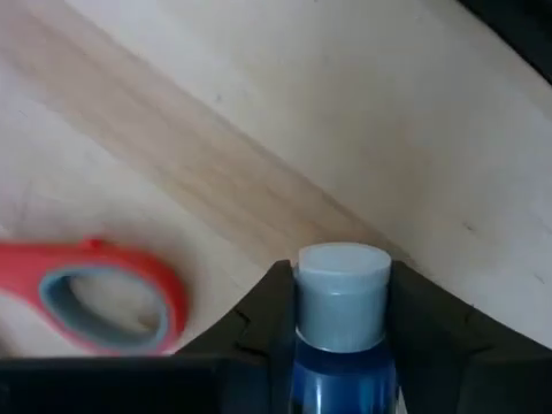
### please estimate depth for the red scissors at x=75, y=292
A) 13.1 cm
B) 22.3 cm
A

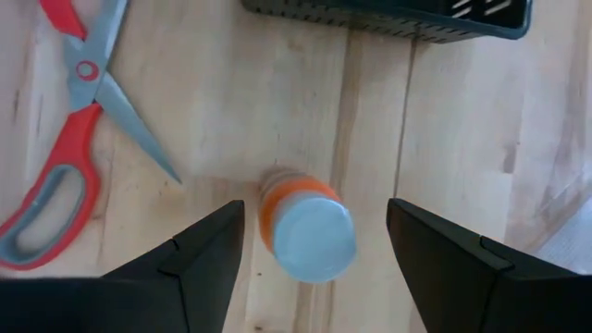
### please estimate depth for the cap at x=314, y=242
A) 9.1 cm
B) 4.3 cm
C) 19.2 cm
A

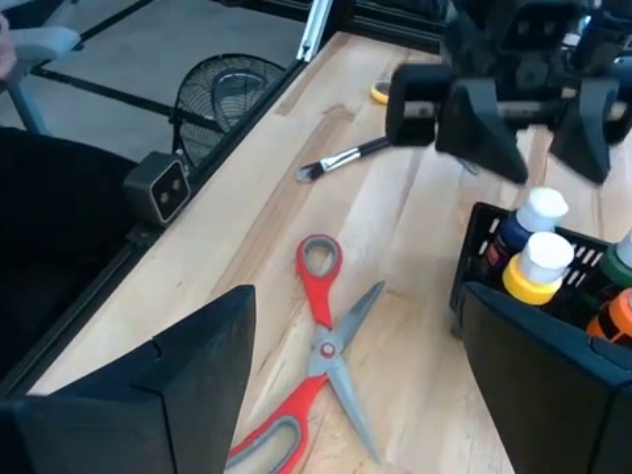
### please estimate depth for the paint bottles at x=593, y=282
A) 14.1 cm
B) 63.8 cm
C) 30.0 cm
C

